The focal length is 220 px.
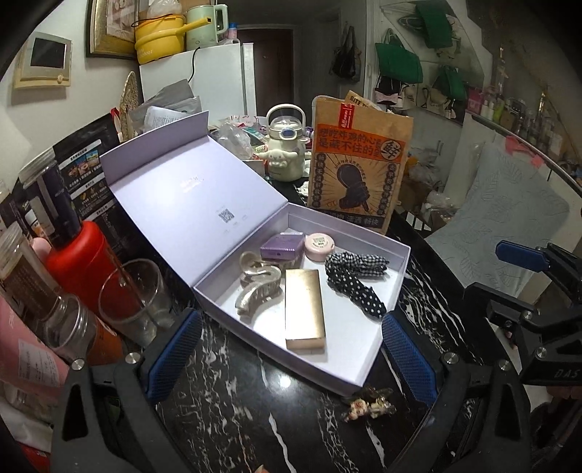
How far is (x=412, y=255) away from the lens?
37.0 centimetres

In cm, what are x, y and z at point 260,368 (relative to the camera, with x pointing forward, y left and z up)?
(23.7, 3.6, -14.5)

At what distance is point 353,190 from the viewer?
0.346 meters

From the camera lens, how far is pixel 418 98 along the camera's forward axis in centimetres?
159.2

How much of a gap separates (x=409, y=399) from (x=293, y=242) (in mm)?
273

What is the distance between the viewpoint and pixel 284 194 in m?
0.515

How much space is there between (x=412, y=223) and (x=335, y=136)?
1.351 m

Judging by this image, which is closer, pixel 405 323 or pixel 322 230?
pixel 405 323

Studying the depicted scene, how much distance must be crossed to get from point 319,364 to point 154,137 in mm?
411

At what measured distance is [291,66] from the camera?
9.250ft

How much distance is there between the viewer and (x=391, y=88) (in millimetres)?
1406

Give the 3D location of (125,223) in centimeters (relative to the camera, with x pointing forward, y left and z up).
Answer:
(29.9, 27.6, 3.7)

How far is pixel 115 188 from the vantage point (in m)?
0.258

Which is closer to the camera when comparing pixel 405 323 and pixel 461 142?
pixel 405 323

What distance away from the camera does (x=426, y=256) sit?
14.43 inches

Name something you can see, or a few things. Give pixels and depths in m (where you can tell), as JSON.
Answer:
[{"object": "matte lilac box", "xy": [364, 368]}, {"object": "smooth gold bar", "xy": [304, 309], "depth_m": 0.251}]

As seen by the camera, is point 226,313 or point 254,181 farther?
point 254,181

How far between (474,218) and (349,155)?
2.183 feet
